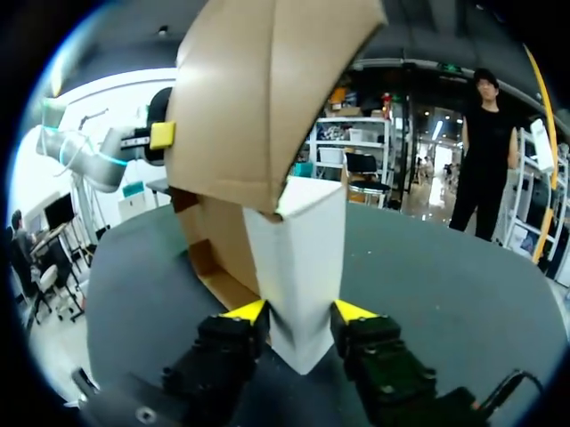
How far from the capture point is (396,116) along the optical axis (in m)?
2.040

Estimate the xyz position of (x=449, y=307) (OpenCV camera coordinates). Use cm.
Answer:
(19.1, 10.0, 16.1)

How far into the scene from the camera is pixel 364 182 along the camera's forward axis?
5.148 ft

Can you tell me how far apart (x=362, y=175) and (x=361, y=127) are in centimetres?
88.2

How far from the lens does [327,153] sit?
2.639 metres

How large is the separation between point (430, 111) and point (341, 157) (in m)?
2.916

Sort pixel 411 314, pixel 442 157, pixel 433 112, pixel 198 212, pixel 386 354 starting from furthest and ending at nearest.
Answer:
pixel 442 157 > pixel 433 112 > pixel 198 212 > pixel 411 314 > pixel 386 354

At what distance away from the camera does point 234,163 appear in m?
0.075

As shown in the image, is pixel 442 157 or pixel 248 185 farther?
pixel 442 157

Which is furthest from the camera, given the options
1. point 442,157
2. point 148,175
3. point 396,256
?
point 442,157

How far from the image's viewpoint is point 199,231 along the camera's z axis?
0.743ft

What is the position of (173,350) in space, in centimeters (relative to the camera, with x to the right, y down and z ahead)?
(-12.2, 12.0, 12.2)

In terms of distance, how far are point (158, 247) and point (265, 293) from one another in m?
0.340

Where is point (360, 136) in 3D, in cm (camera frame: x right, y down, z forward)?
(84.4, -124.6, 221.3)

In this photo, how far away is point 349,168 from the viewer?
152.9 centimetres

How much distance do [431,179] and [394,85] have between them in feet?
9.212

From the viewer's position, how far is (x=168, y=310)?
168 mm

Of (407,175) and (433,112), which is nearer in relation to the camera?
(407,175)

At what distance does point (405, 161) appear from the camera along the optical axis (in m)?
2.148

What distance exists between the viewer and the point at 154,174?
6.831ft

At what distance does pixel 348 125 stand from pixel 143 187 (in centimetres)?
311.4

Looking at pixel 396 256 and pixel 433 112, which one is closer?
pixel 396 256

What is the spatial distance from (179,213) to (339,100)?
9.139 ft
